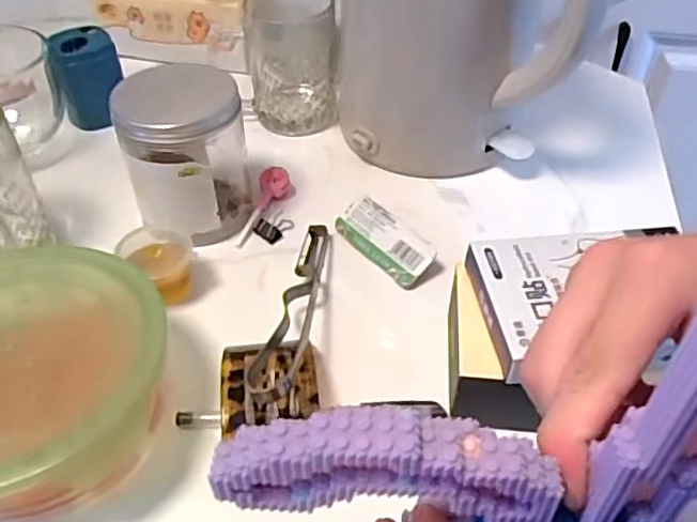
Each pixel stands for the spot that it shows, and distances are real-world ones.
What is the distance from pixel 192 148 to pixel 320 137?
16.7cm

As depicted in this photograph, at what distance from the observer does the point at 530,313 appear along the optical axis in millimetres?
319

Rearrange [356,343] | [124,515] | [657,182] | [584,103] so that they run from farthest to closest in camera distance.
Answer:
[584,103] > [657,182] > [356,343] > [124,515]

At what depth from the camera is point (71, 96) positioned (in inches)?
21.45

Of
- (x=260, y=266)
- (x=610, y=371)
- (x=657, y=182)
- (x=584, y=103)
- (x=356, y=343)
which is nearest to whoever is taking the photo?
(x=610, y=371)

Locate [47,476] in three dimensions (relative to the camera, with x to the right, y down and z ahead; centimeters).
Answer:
(-12.6, 9.0, 27.0)

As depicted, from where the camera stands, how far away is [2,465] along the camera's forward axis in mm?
270

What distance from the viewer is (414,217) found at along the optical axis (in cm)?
48.4

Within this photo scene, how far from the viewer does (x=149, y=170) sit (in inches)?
16.16

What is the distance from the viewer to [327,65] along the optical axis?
0.588 meters

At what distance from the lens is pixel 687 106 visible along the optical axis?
844 mm

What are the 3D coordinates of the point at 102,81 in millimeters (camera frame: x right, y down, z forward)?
(-210, -153, 548)

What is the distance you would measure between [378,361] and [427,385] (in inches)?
1.32

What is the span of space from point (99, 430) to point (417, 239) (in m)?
0.233

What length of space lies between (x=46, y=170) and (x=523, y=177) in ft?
1.265

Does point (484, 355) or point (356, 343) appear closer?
point (484, 355)

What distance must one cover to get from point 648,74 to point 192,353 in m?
0.711

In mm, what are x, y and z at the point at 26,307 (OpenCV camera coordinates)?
(-170, 24, 338)

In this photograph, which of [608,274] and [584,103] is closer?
[608,274]

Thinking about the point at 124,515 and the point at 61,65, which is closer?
the point at 124,515

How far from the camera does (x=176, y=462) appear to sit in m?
0.333

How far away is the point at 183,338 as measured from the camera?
0.403 meters

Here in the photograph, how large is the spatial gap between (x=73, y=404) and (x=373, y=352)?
0.169m
